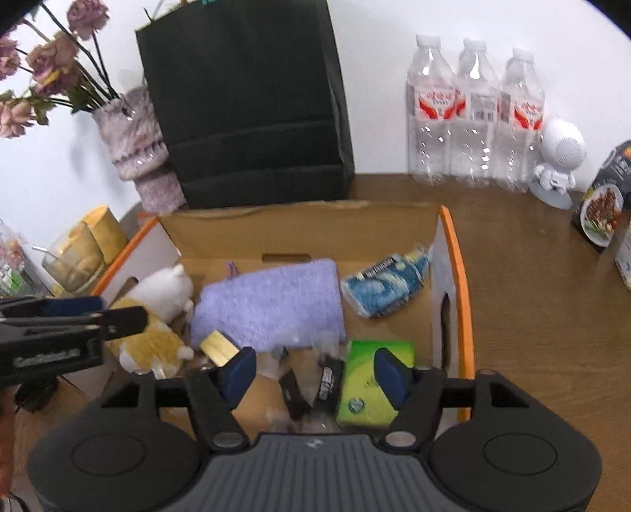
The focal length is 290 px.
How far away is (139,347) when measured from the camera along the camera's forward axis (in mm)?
208

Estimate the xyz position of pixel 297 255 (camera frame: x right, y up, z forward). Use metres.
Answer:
(-0.020, 0.031, 0.315)

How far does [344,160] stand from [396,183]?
0.347 ft

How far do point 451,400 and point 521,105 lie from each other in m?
0.404

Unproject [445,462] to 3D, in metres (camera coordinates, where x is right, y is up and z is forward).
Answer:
(0.026, -0.035, 0.046)

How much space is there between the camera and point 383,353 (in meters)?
0.120

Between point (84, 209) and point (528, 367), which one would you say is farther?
point (84, 209)

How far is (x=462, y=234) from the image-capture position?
31.4 centimetres

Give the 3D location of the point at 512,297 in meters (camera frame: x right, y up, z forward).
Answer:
(0.192, -0.014, 0.240)

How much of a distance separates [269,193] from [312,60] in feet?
0.630

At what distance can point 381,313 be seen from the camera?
0.248 meters

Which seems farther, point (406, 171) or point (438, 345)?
point (406, 171)

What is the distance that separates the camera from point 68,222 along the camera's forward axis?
72.0 centimetres

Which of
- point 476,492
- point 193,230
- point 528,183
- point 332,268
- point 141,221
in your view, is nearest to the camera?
point 476,492

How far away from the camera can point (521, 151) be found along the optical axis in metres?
0.324

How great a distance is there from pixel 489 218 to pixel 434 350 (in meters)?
0.224

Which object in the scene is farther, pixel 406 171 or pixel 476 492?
pixel 406 171

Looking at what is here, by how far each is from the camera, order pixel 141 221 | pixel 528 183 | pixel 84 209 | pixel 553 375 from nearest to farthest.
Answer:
1. pixel 553 375
2. pixel 528 183
3. pixel 141 221
4. pixel 84 209

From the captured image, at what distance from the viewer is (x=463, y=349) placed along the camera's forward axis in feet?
0.467

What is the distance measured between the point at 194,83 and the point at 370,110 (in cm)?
25.5

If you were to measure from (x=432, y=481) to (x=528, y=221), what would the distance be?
1.296 ft

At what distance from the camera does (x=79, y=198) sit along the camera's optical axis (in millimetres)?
630

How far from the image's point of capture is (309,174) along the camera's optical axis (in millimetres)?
357
